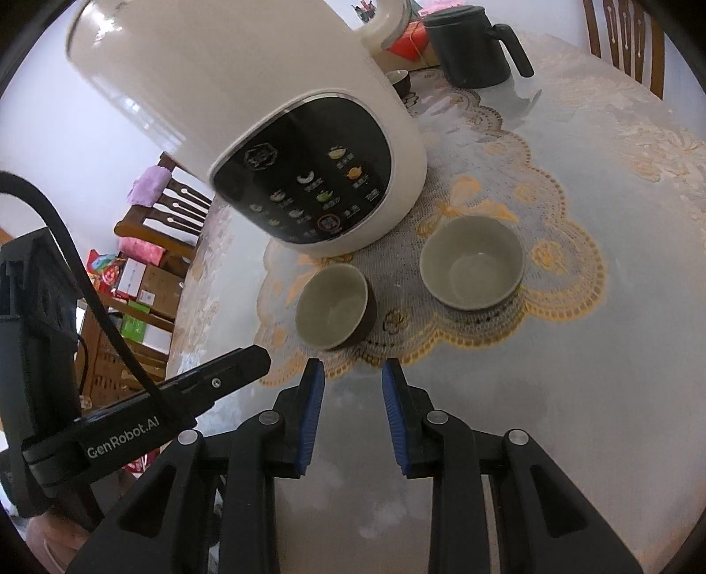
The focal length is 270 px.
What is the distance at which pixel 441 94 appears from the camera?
0.869ft

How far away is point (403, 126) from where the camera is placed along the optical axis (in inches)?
6.28

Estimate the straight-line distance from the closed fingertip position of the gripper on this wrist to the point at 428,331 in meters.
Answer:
0.062

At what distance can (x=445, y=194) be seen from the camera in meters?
0.203

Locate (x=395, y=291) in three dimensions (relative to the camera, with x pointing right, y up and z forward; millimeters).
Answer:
(30, 3, 194)

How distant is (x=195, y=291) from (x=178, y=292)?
1448 millimetres

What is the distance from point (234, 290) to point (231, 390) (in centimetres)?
22.1

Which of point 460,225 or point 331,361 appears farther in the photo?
point 331,361

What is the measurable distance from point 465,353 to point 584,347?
0.246 ft

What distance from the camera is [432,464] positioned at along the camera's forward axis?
6.4 cm

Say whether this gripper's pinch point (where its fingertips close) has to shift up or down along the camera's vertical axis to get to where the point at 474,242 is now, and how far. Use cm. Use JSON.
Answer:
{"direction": "up", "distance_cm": 6.9}

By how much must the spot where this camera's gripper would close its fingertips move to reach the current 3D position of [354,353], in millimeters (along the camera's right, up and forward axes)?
(0, -5, 62)

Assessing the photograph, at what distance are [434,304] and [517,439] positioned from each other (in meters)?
0.117

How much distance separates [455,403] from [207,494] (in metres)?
0.133

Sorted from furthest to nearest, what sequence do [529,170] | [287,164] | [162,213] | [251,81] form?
[162,213] > [529,170] > [287,164] > [251,81]

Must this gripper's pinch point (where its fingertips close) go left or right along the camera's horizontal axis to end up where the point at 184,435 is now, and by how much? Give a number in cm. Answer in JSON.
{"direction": "left", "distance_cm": 5.3}

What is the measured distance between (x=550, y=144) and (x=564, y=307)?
0.151 metres

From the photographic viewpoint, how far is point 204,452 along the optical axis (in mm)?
61

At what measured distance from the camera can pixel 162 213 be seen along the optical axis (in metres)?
0.747

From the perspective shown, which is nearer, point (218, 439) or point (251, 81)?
point (218, 439)

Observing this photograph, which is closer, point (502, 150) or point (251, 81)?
point (251, 81)

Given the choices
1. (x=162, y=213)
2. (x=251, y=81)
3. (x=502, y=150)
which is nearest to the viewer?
(x=251, y=81)

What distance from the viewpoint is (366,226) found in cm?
18.5

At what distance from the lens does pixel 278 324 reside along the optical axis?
0.813ft

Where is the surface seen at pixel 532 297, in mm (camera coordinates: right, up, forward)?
(108, -1, 138)

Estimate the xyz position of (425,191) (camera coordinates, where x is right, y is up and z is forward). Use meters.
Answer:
(0.062, 0.089, 0.216)

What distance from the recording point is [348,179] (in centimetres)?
15.2
